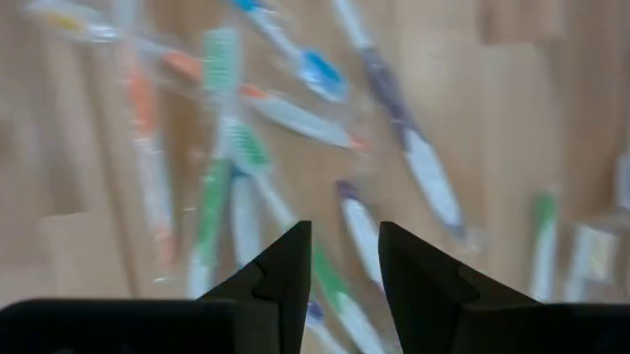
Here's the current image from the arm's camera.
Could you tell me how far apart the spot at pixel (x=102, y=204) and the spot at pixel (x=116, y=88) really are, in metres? About 0.067 metres
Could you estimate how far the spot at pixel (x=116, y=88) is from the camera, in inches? About 7.1 inches
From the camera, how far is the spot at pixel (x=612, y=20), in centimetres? About 17.4 centimetres
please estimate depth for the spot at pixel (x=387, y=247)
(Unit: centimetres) About 9.4 centimetres
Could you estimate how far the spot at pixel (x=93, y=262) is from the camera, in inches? About 7.7 inches
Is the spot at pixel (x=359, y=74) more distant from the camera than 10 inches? No
